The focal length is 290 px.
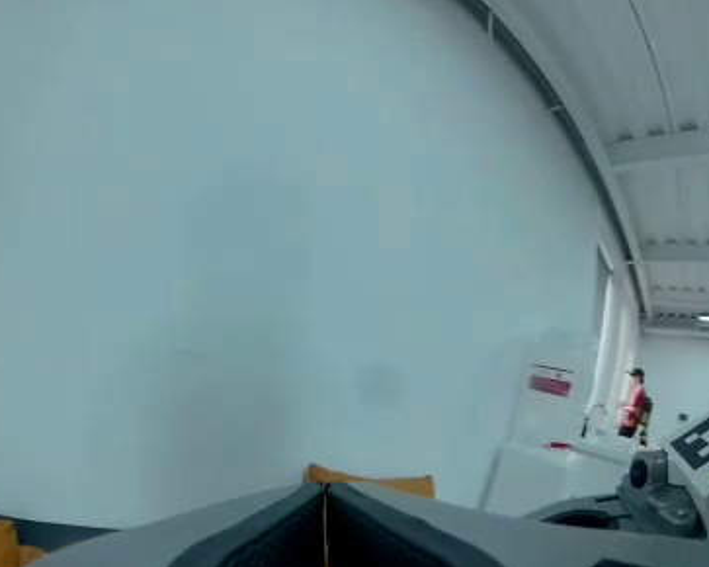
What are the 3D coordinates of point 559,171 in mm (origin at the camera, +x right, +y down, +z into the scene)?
(1184, -683, 1563)

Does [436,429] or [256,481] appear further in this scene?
[436,429]

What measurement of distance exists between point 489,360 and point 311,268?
736 mm

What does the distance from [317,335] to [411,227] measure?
1.267 feet

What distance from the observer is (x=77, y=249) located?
0.363 metres

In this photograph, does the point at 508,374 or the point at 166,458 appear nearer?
the point at 166,458

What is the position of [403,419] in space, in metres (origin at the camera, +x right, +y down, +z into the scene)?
(0.137, 0.357, 0.731)

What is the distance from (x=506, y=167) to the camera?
1.144m

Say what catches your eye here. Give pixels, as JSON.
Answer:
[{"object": "orange cushion", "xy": [364, 481]}]

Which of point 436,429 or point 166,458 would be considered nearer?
point 166,458

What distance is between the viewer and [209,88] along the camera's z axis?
1.698ft

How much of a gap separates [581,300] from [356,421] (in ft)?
5.878

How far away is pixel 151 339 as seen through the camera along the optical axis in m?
0.420

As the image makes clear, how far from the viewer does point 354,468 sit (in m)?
0.632

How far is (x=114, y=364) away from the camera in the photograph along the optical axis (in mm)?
378

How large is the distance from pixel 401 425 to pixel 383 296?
0.349 metres

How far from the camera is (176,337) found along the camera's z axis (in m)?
0.445

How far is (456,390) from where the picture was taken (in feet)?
2.838
